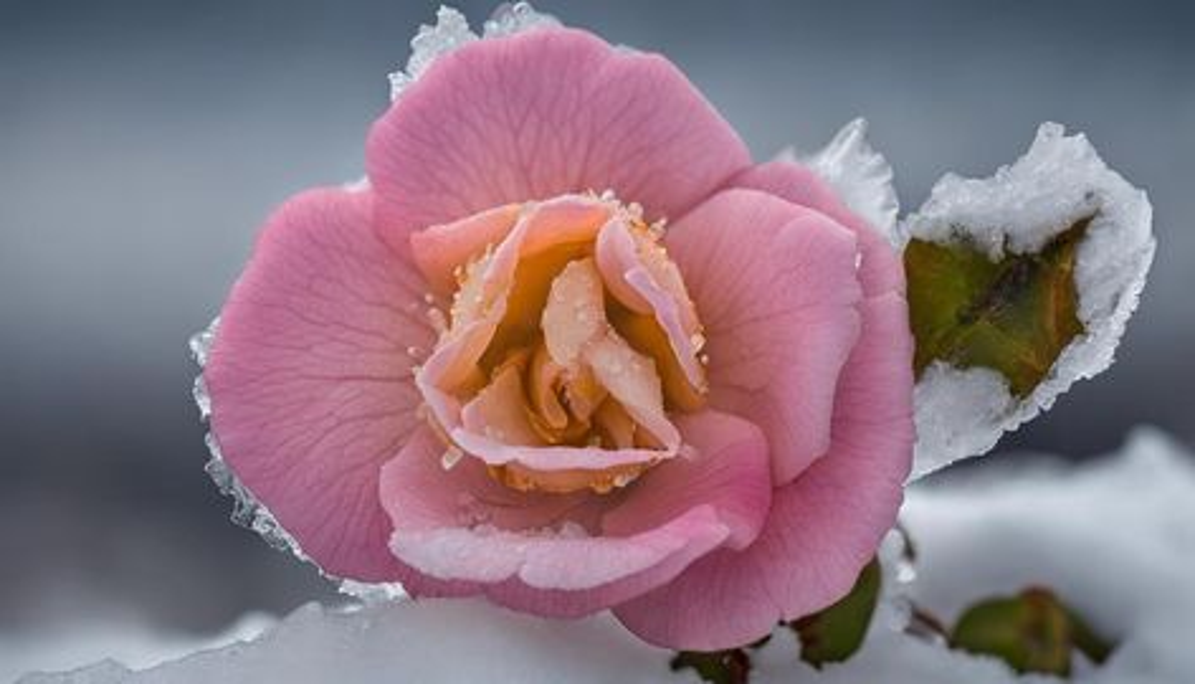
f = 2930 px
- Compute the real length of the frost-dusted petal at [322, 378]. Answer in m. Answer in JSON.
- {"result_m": 0.04}
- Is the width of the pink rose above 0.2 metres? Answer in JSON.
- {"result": false}
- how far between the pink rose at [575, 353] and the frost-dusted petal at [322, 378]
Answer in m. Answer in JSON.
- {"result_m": 0.03}
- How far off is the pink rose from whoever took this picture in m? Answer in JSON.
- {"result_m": 0.28}
